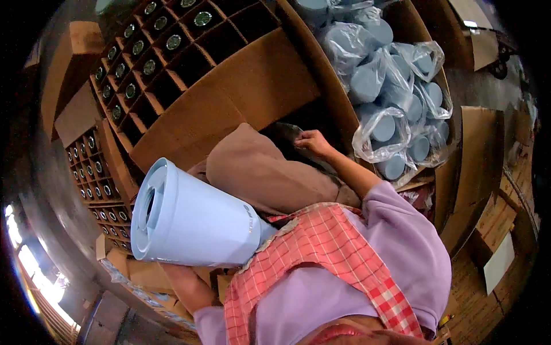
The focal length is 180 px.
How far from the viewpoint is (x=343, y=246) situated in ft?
0.629

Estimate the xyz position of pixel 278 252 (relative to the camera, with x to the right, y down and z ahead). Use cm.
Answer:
(0.8, 11.5, 24.2)

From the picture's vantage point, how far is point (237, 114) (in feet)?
1.577

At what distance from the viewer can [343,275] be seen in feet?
0.531

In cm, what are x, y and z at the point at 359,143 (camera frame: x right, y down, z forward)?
(21.7, -7.6, 40.6)

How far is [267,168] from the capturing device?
308 mm

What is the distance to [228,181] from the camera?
29.7 centimetres

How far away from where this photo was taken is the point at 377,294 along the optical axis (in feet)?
0.416

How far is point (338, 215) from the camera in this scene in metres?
0.240

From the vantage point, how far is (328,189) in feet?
1.194

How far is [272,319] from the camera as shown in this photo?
0.536 ft

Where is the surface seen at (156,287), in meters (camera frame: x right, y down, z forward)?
(-0.657, 0.643, 0.693)
